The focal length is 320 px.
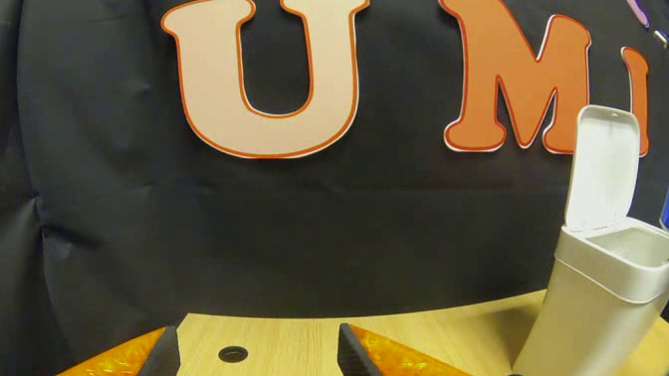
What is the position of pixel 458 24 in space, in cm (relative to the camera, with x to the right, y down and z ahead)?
(22.0, -29.1, 42.7)

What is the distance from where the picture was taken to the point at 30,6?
272mm

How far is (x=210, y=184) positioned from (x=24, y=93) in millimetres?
388

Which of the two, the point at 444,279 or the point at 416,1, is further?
the point at 444,279

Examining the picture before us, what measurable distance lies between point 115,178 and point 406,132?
1.604 ft

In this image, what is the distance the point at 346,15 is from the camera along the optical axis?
41.6 cm

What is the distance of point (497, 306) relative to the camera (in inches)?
26.06

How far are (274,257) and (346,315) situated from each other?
0.750ft

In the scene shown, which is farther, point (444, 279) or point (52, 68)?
point (444, 279)

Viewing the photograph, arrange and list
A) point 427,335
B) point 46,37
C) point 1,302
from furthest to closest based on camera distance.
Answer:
point 427,335, point 46,37, point 1,302

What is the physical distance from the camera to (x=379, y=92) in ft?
1.52

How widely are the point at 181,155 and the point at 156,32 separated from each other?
25.8 centimetres

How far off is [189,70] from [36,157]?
30.8cm

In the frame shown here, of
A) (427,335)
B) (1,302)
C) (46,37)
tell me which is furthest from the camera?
(427,335)

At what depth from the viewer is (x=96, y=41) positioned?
37.4 centimetres

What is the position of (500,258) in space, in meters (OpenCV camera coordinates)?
(0.358, 0.158, 0.595)

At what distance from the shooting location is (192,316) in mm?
624

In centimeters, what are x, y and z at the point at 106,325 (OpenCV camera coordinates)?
(-41.2, 30.4, 43.3)

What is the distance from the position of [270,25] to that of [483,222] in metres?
0.53

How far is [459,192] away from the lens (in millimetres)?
531

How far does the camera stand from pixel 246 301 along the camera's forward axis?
1.995 ft

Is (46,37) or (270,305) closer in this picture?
(46,37)

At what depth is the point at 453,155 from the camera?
505 millimetres
